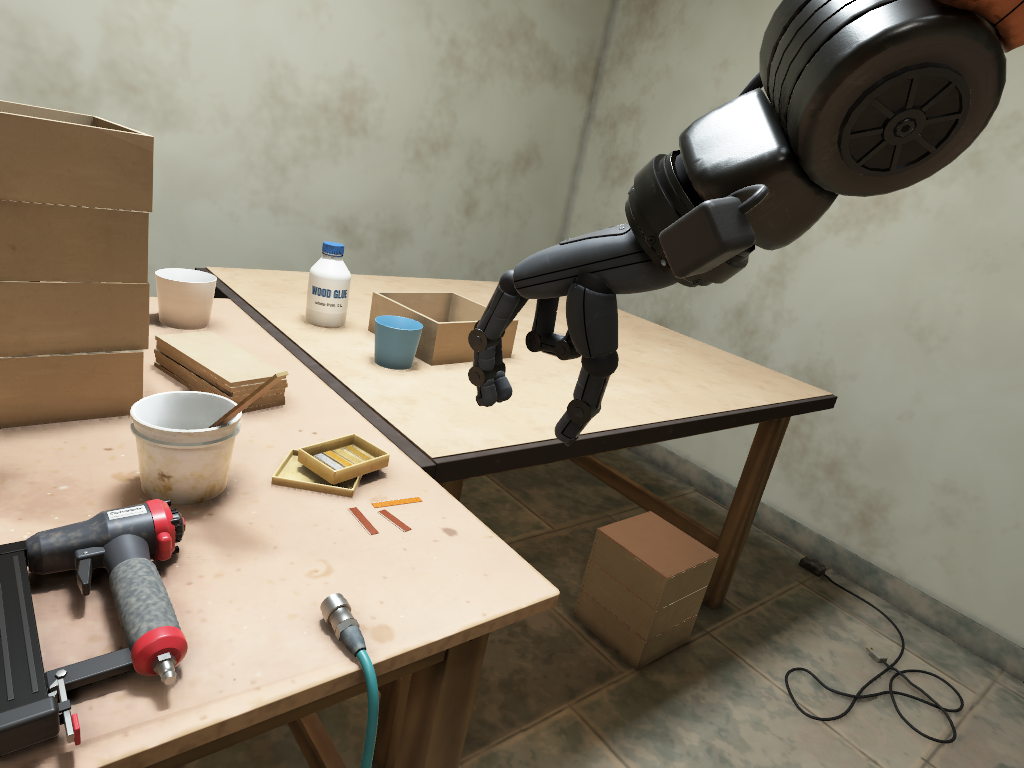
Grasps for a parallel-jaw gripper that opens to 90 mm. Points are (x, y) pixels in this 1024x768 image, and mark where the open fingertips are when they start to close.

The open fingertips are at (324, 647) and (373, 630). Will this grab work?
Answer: Yes

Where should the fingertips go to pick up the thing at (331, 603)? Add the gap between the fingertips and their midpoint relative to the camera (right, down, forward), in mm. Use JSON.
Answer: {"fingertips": [[330, 646], [368, 629]], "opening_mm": 42, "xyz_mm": [-151, 237, 607]}

